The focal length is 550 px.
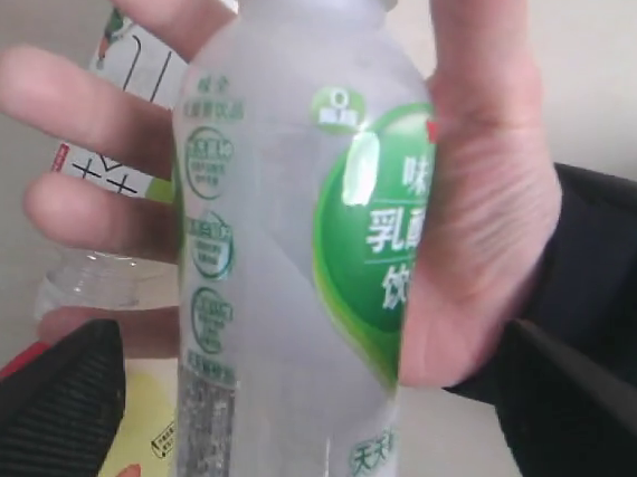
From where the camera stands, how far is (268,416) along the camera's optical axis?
0.331ft

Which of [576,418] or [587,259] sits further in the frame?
[587,259]

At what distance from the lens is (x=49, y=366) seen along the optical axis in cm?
9.1

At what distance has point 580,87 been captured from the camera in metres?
0.262

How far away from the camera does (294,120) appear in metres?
0.087

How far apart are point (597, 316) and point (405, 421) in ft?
0.514

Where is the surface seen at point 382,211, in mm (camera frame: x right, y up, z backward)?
(11, 5, -95)

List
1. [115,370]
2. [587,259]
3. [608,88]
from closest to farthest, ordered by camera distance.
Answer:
1. [115,370]
2. [587,259]
3. [608,88]

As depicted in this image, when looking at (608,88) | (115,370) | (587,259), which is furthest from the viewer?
(608,88)

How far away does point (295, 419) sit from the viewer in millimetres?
101

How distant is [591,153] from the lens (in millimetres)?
265

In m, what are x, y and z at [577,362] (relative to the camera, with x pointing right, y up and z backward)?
(0.043, -0.021, -0.095)

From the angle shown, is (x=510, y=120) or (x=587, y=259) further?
(x=587, y=259)

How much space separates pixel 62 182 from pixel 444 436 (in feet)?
0.745

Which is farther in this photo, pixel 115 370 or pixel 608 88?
pixel 608 88

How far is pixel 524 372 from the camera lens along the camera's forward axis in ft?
0.335

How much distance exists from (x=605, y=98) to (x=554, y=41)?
3.6cm

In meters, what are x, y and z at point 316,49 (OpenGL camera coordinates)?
(0.000, 0.031, -0.090)

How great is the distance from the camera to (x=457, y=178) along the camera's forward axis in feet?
0.407

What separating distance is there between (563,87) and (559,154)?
0.104 feet

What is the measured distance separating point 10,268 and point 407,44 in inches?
8.98

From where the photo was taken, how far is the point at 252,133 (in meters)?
0.089

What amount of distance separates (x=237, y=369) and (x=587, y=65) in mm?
239
